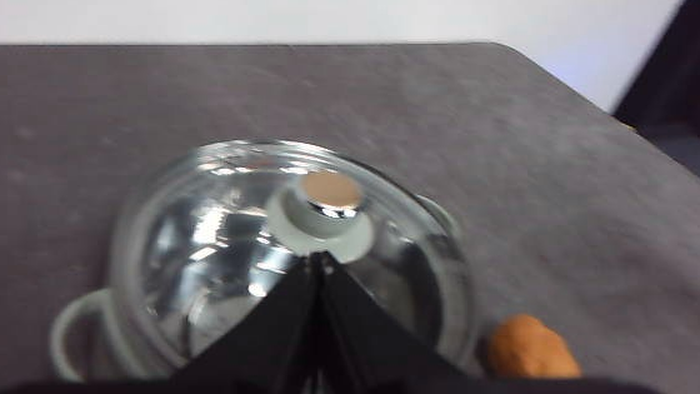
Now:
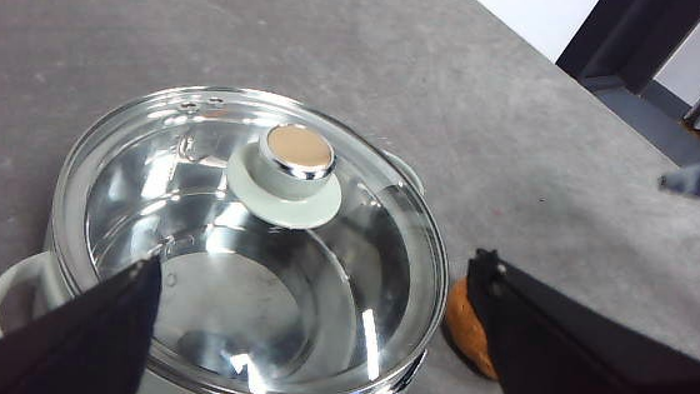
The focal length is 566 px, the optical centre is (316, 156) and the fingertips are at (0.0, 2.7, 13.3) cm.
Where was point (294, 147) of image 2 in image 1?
[324, 189]
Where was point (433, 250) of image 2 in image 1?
[464, 285]
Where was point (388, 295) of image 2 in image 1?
[420, 324]
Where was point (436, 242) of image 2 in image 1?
[467, 275]
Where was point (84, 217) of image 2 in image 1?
[139, 261]
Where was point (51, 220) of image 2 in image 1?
[110, 264]
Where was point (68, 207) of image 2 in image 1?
[124, 252]
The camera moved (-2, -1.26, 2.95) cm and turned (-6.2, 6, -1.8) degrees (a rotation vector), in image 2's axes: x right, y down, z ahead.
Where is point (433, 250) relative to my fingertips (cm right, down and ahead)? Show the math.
Match in image 1: (464, 285)
Lens distortion: small
Without the rotation = (464, 285) rotated by (6.2, -6, 1.8) degrees = (397, 223)
Disparity in x = 397 - 433 = -36 px
Pixels from centre = 397 - 316 = 81 px
Depth = (focal length * move right - pixels from centre * move ahead) / disparity = (566 * (-2) - 81 * 2.95) / (-36) = (-1132 - 238.95) / (-36) = -1370.95 / (-36) = 38.1 cm
Right of the camera = (x - centre x) * depth / focal length = (433 - 316) * 38.1 / 566 = 7.9 cm
Down from the camera = (y - centre y) * depth / focal length = (250 - 156) * 38.1 / 566 = 6.3 cm
Offset = (right, down, depth) - fingertips = (7.9, 6.3, 38.1) - (0.0, 2.7, 13.3) = (7.9, 3.6, 24.8) cm
Between the fingers? no
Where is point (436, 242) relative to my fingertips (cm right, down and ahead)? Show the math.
Match in image 1: (467, 275)
Lens distortion: small
Without the rotation = (467, 275) rotated by (6.2, -6, 1.8) degrees = (400, 214)
Disparity in x = 400 - 436 = -36 px
Pixels from centre = 400 - 316 = 84 px
Depth = (focal length * move right - pixels from centre * move ahead) / disparity = (566 * (-2) - 84 * 2.95) / (-36) = (-1132 - 247.8) / (-36) = -1379.8 / (-36) = 38.3 cm
Right of the camera = (x - centre x) * depth / focal length = (436 - 316) * 38.3 / 566 = 8.1 cm
Down from the camera = (y - centre y) * depth / focal length = (242 - 156) * 38.3 / 566 = 5.8 cm
Offset = (right, down, depth) - fingertips = (8.1, 5.8, 38.3) - (0.0, 2.7, 13.3) = (8.1, 3.1, 25.0) cm
Between the fingers? no
